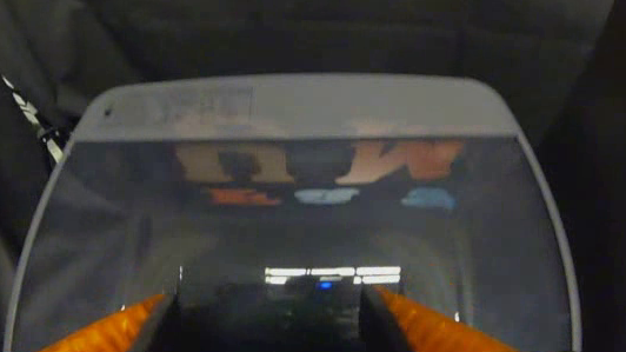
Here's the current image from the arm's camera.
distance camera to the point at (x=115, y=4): 19 inches
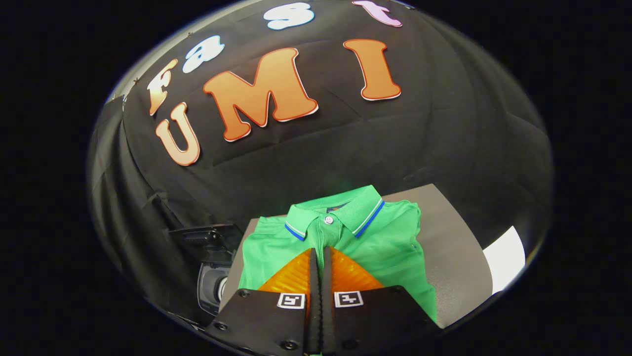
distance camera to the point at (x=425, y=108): 19 inches
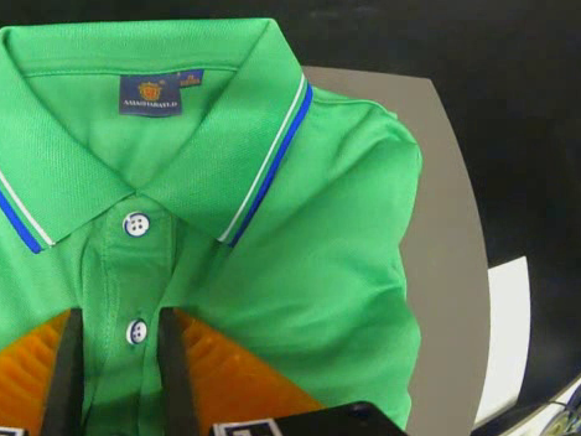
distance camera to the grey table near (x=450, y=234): 9 inches
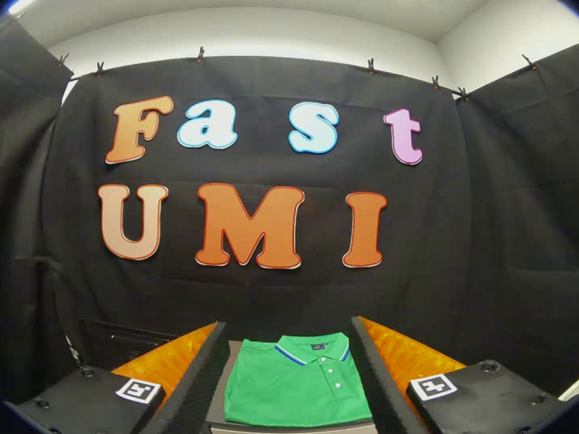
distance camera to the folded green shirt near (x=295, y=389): 14 inches
